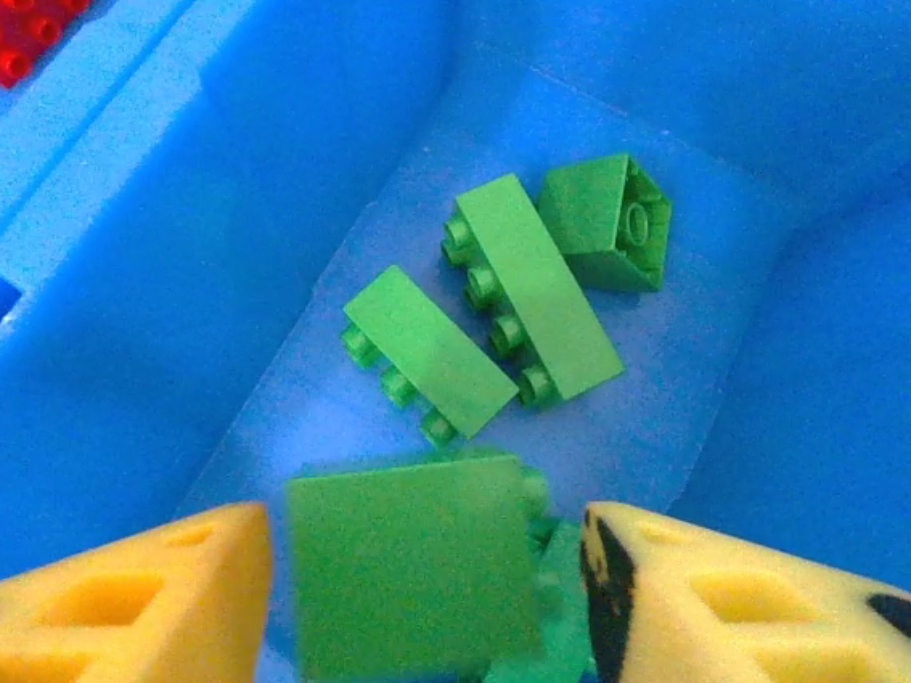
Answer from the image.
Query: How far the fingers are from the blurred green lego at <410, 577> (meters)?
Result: 0.010 meters
